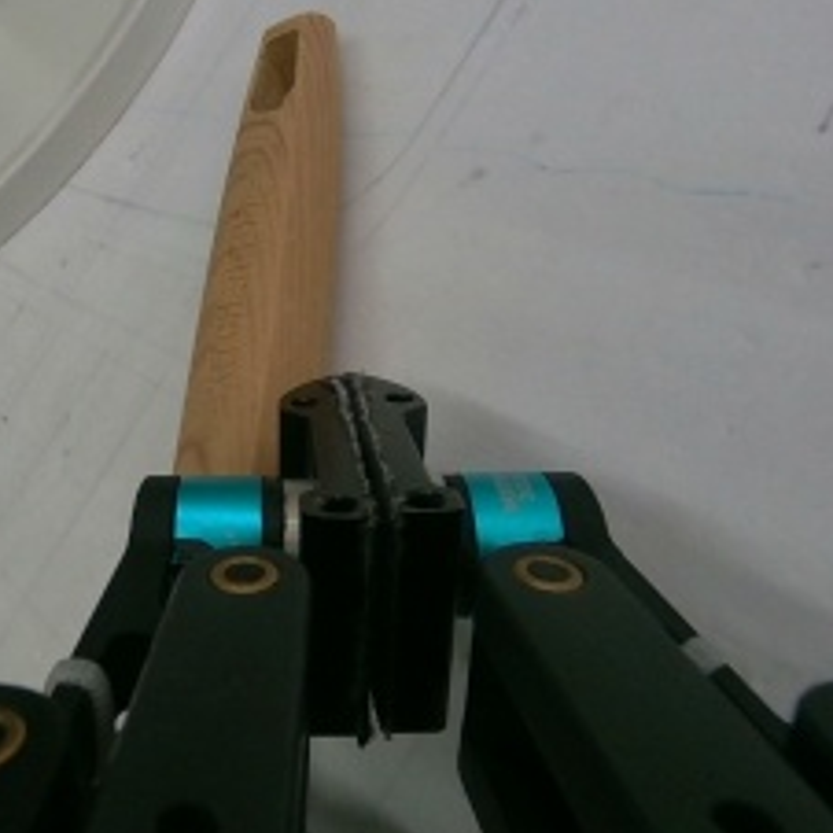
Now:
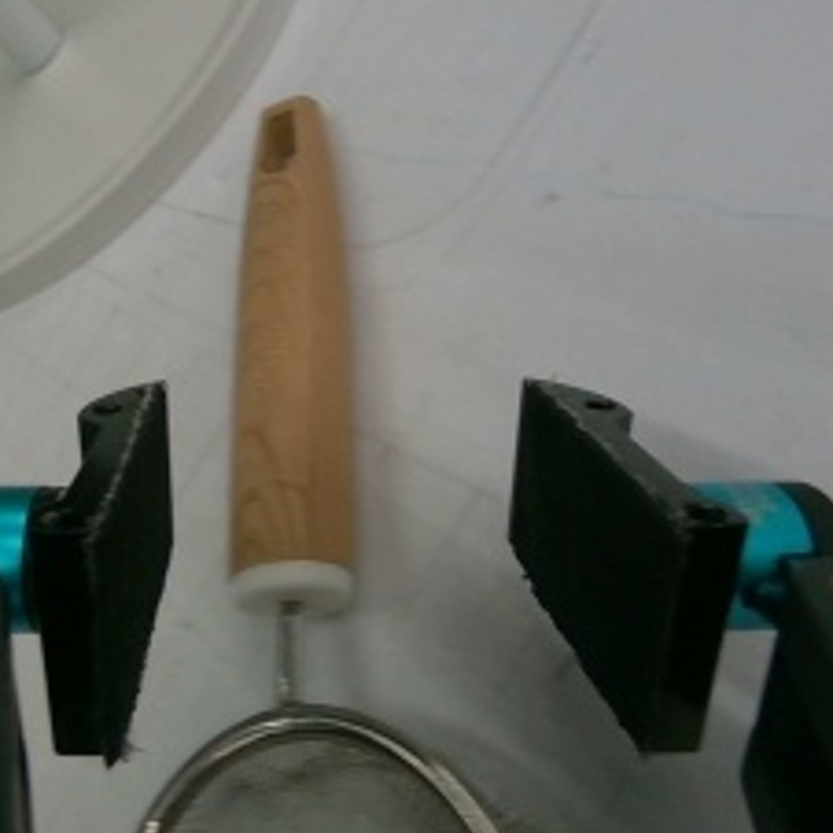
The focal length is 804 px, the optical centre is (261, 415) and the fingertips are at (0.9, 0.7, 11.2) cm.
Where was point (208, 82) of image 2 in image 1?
[116, 52]
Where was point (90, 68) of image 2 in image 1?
[1, 37]
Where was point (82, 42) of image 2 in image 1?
out of view
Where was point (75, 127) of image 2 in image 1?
out of view
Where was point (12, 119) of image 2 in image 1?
out of view
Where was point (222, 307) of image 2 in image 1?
[130, 302]
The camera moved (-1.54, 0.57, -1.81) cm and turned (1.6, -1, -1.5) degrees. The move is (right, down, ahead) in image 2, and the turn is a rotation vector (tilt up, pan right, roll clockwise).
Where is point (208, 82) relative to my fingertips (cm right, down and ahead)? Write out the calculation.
In image 1: (116, 52)
Lens distortion: small
Without the rotation = (116, 52) rotated by (-1.6, 1, 1.5) degrees = (141, 76)
Parallax in x = 141 − 208 = -67 px
Pixels from centre = 141 − 261 = -120 px
Depth = (focal length × move right − pixels from centre × move ahead) ÷ parallax = (804 × (-1.54) − (-120) × (-1.81)) ÷ (-67) = (-1238.16 − 217.2) ÷ (-67) = -1455.36 ÷ (-67) = 21.7 cm
Right of the camera = (x − centre x) × depth ÷ focal length = (208 − 261) × 21.7 ÷ 804 = -1.4 cm
Down from the camera = (y − centre y) × depth ÷ focal length = (82 − 415) × 21.7 ÷ 804 = -9.0 cm
Offset = (right, down, depth) − fingertips = (-1.4, -9.0, 21.7) − (0.9, 0.7, 11.2) = (-2.3, -9.7, 10.5) cm
If I closed now, would that point be between the fingertips? no
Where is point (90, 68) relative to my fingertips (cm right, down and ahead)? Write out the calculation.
In image 1: (1, 37)
Lens distortion: small
Without the rotation = (1, 37) rotated by (-1.6, 1, 1.5) degrees = (29, 60)
Parallax in x = 29 − 90 = -61 px
Pixels from centre = 29 − 261 = -232 px
Depth = (focal length × move right − pixels from centre × move ahead) ÷ parallax = (804 × (-1.54) − (-232) × (-1.81)) ÷ (-61) = (-1238.16 − 419.92) ÷ (-61) = -1658.08 ÷ (-61) = 27.2 cm
Right of the camera = (x − centre x) × depth ÷ focal length = (90 − 261) × 27.2 ÷ 804 = -5.8 cm
Down from the camera = (y − centre y) × depth ÷ focal length = (68 − 415) × 27.2 ÷ 804 = -11.7 cm
Offset = (right, down, depth) − fingertips = (-5.8, -11.7, 27.2) − (0.9, 0.7, 11.2) = (-6.7, -12.4, 16.0) cm
If I closed now, would that point be between the fingertips? no
